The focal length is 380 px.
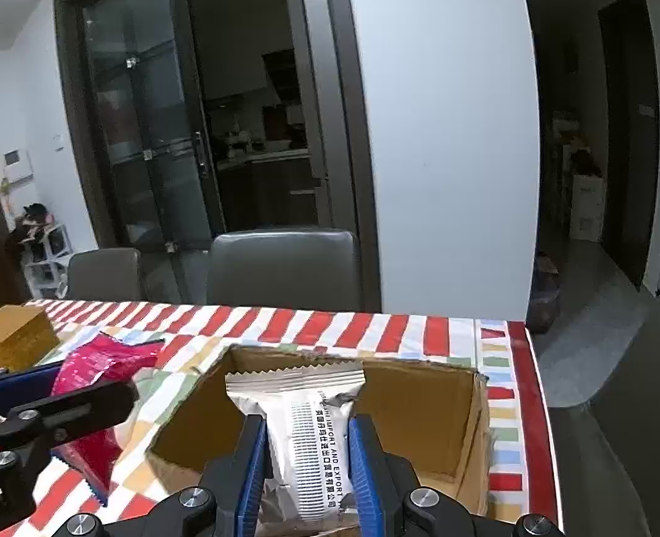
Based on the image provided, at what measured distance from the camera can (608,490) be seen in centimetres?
48.0

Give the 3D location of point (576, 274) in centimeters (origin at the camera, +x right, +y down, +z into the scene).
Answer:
(180.3, -2.0, 238.6)

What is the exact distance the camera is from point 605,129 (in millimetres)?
2531

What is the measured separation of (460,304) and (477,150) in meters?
0.601

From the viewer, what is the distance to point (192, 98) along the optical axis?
4.960ft

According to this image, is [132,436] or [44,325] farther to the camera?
[44,325]

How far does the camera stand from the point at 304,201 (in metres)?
3.619

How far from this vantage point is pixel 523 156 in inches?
45.57

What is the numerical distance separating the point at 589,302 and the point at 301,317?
2137 millimetres

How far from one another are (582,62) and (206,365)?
3944 mm

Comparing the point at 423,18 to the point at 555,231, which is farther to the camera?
the point at 555,231

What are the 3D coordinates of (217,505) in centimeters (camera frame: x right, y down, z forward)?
(-2.4, 5.0, 6.8)

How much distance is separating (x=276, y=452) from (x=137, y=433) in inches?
17.72

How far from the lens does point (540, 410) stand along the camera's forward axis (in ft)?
1.345

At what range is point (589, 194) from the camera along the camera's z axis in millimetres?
2752

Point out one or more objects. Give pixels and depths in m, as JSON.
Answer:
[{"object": "box", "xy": [425, 448], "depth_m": 0.328}, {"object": "pink packet", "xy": [97, 372], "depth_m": 0.133}, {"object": "silver snack packet", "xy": [304, 440], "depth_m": 0.109}]

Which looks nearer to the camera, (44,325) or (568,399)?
(44,325)

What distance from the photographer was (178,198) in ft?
5.857
